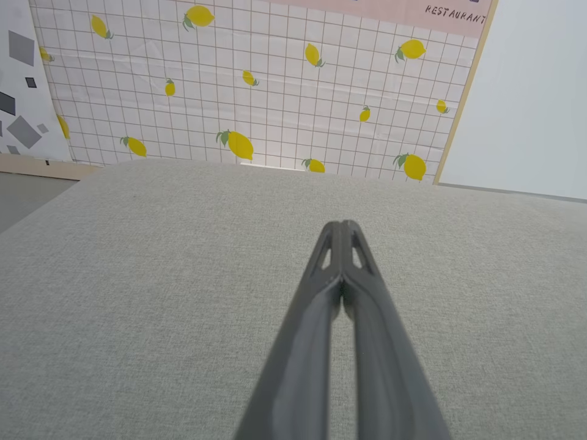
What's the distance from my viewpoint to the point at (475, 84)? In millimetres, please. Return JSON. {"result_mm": 956}
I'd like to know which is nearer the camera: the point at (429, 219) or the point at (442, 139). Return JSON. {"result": "point at (429, 219)"}
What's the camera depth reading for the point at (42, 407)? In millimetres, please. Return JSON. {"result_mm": 194}
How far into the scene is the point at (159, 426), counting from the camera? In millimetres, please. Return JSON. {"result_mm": 189}
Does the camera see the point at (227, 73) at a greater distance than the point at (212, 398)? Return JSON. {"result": true}
